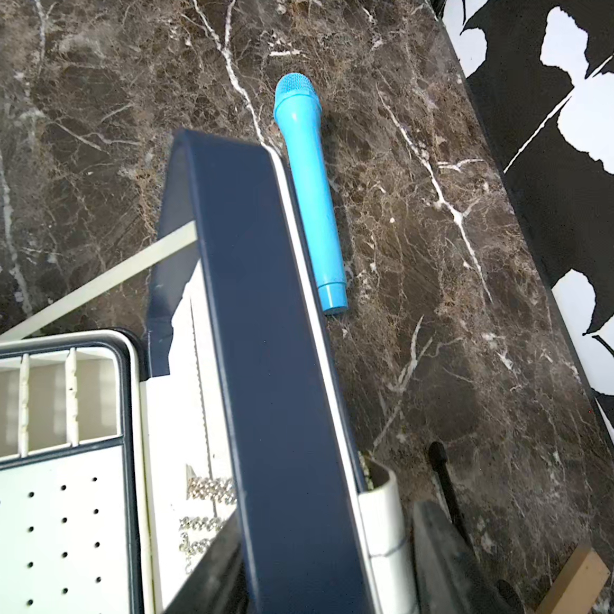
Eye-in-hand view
(1) Distance of the blue toy microphone at (310, 194) from the gripper fingertips?
Solution: Around 28.6 centimetres.
